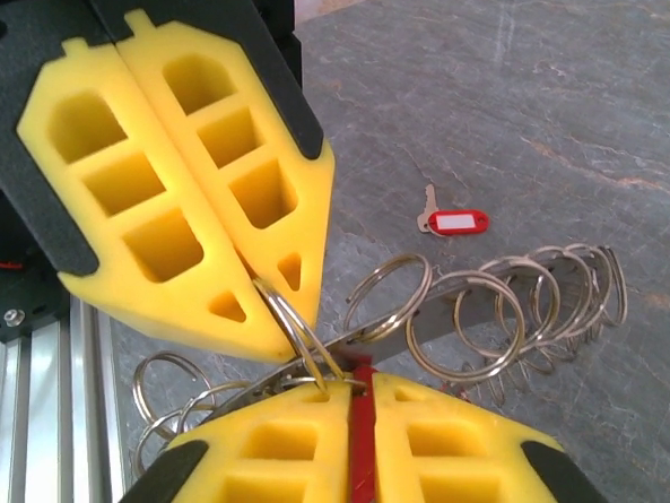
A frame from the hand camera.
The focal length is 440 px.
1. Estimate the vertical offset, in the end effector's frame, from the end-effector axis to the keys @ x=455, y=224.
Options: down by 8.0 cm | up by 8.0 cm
down by 8.0 cm
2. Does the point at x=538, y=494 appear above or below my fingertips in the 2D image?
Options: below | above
below
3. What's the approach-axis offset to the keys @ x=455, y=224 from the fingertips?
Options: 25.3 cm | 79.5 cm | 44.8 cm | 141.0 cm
25.3 cm
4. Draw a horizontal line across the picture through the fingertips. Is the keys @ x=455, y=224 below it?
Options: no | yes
no
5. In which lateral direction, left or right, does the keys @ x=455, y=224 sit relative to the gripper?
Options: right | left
right
